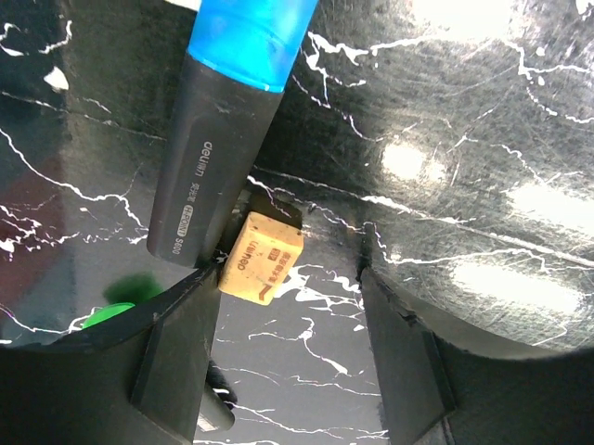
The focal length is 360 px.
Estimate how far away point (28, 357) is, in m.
0.043
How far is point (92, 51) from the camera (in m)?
0.103
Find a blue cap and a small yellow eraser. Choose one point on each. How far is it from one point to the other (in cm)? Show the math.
Blue cap: pixel (252, 42), depth ≈ 8.8 cm
Small yellow eraser: pixel (260, 257), depth ≈ 13.0 cm
Gap across the image ≈ 5.6 cm
Depth gap = 13.0 − 8.8 = 4.2 cm
Straight-line distance = √(gap across the image² + depth gap²) = √(5.6² + 4.2²) = 7.0 cm
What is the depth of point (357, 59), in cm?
10.5
